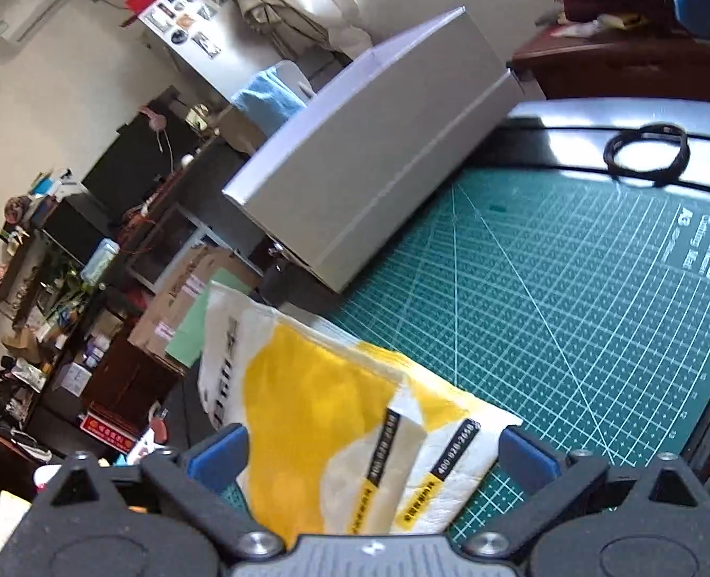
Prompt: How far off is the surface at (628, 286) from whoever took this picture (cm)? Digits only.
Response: 19

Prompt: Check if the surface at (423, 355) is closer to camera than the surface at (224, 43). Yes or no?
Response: Yes.

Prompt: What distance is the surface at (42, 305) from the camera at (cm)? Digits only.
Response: 165

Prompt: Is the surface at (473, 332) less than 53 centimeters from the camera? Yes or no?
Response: Yes.

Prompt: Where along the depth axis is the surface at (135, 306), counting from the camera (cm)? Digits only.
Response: 172

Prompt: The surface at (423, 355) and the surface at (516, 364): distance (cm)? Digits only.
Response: 6

